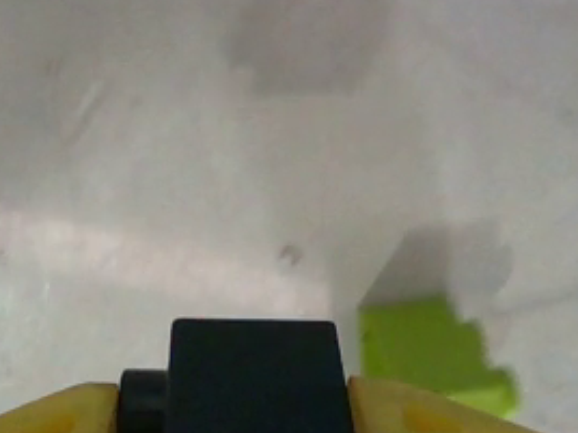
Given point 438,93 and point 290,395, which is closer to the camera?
point 290,395

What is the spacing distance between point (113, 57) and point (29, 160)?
26 mm

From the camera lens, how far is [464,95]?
0.549 feet

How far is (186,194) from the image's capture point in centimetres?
16.6

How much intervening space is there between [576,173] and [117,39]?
98 mm

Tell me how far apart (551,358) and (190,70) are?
0.347 ft

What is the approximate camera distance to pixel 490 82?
16.7 centimetres

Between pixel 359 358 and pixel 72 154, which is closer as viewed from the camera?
pixel 72 154

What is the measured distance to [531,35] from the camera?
0.539 ft

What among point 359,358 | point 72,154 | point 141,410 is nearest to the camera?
point 141,410

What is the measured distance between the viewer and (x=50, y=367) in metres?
0.178

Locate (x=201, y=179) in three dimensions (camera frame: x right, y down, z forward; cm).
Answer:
(-1.7, -0.7, 16.6)

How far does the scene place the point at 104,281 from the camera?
17.1cm

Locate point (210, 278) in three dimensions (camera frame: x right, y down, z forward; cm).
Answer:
(-1.6, 1.2, 17.5)

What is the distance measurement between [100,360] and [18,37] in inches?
2.77

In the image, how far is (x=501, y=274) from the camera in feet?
0.613

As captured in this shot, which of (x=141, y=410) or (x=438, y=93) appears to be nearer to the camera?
(x=141, y=410)

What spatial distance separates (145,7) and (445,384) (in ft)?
0.288

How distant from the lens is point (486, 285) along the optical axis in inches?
7.38

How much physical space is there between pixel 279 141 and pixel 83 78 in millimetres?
39

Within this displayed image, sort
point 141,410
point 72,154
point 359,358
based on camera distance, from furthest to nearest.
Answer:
point 359,358, point 72,154, point 141,410

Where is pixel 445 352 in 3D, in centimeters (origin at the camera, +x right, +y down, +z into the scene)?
(3.0, 2.6, 17.0)

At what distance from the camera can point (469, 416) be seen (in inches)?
3.30
